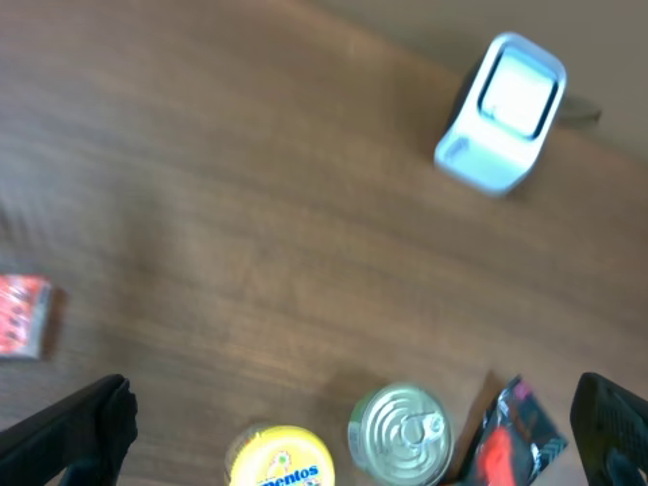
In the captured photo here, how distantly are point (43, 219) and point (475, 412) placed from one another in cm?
38.1

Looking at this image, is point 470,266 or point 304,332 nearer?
point 304,332

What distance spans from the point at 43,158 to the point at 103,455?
0.336 meters

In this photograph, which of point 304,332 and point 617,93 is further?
point 617,93

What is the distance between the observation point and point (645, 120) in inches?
19.77

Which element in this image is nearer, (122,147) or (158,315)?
(158,315)

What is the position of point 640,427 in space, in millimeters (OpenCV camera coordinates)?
(53, 31, 69)

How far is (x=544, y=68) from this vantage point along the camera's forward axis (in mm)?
419

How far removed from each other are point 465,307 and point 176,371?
0.256m

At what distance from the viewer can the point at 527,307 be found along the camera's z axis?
1.391ft

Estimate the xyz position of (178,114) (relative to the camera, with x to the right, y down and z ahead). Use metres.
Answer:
(-0.128, -0.114, 0.397)

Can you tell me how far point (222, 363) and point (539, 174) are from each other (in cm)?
39.9

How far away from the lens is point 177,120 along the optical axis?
0.395 m

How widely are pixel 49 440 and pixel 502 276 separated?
420 mm

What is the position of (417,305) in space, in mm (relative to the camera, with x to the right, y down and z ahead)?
(86, 57, 394)

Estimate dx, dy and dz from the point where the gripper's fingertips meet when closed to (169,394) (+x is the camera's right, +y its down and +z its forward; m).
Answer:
(-0.116, 0.074, 0.224)

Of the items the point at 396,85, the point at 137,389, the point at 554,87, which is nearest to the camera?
the point at 137,389

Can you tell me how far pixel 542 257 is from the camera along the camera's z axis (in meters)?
0.451

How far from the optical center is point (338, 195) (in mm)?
412

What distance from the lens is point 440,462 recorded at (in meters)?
0.319

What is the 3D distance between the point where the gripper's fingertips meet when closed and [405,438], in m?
0.255

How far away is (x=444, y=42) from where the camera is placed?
494 millimetres

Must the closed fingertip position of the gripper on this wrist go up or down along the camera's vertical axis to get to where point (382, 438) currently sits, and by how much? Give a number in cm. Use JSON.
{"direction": "down", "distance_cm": 10.8}

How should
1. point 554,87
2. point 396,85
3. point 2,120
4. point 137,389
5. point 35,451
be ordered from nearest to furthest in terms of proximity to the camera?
point 35,451, point 137,389, point 2,120, point 554,87, point 396,85

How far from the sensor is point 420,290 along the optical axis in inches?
15.72

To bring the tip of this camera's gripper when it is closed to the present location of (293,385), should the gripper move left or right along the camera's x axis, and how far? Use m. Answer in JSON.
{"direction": "left", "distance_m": 0.029}

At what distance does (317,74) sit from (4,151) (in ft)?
0.917
